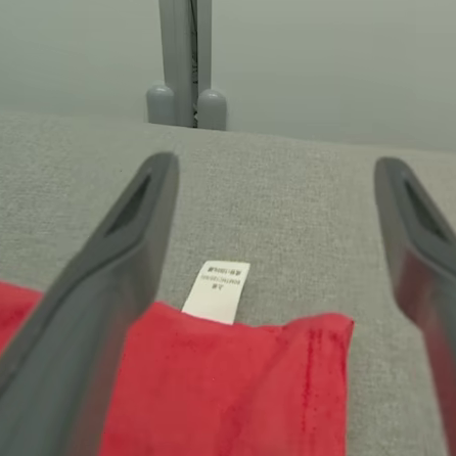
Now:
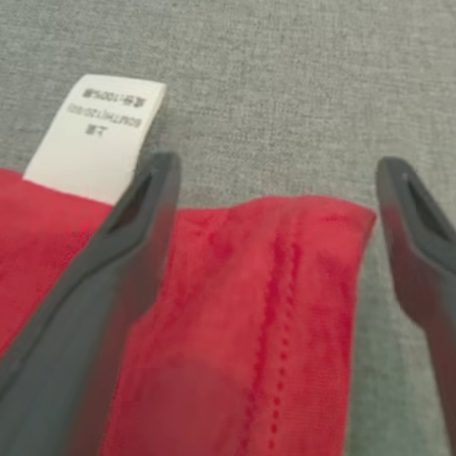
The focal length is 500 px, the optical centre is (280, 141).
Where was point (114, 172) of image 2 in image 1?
[228, 309]
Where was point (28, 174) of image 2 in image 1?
[184, 310]
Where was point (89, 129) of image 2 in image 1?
[213, 286]
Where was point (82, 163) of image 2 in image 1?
[211, 304]
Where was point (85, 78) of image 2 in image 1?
[207, 262]
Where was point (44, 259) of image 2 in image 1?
[197, 348]
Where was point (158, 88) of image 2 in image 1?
[244, 267]
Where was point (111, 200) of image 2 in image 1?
[225, 322]
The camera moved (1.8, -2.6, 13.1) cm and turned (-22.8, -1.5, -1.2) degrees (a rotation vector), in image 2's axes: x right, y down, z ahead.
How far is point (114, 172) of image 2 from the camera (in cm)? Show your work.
Same point in image 1: (228, 309)
Lens distortion: small
With the camera's turn undone = (228, 309) rotated by (22.8, 1.5, 1.2) degrees = (242, 103)
Disparity in x = 242 − 114 = 128 px
Pixels from centre = 242 − 280 = -38 px
Depth = (focal length × move right − pixels from centre × move ahead) / disparity = (500 × 1.8 − (-38) × 13.1) / 128 = (900 − (-497.8)) / 128 = 1397.8 / 128 = 10.9 cm
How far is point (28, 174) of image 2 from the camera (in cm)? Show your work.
Same point in image 1: (184, 310)
Lens distortion: small
With the camera's turn undone = (184, 310) rotated by (22.8, 1.5, 1.2) degrees = (201, 103)
Disparity in x = 201 − 28 = 173 px
Pixels from centre = 201 − 280 = -79 px
Depth = (focal length × move right − pixels from centre × move ahead) / disparity = (500 × 1.8 − (-79) × 13.1) / 173 = (900 − (-1034.9)) / 173 = 1934.9 / 173 = 11.2 cm
